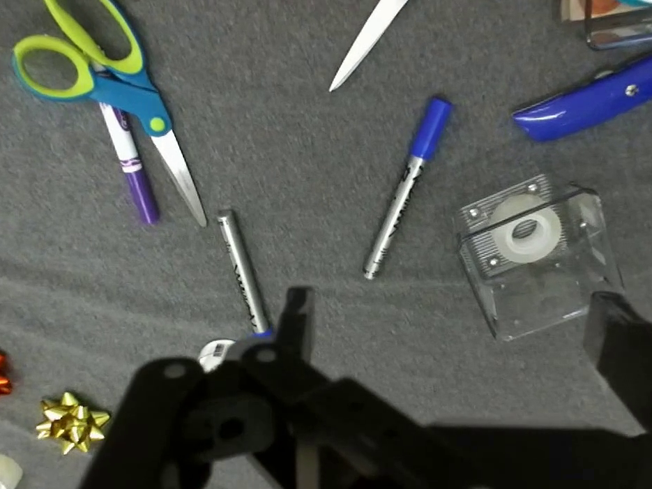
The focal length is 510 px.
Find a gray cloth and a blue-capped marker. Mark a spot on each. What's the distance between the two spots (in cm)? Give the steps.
Gray cloth: pixel (72, 288), depth ≈ 47.0 cm
Blue-capped marker: pixel (432, 126), depth ≈ 39.0 cm
Offset in the image plane ≈ 34.4 cm
Depth offset = 47.0 - 39.0 = 8.0 cm
Straight-line distance = √(offset in the image plane² + depth offset²) = √(34.4² + 8.0²) = 35.3 cm
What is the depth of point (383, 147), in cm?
41.2
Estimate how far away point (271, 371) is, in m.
0.109
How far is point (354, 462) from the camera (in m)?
0.082
